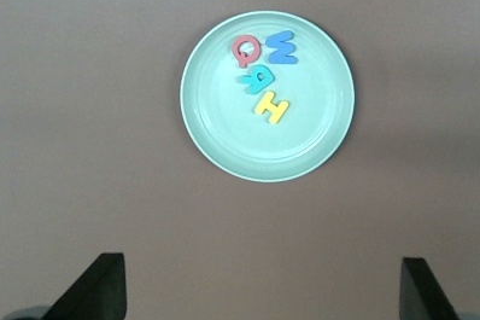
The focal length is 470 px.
The mint green plate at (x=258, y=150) is located 40.8 cm from the end effector's fingertips.
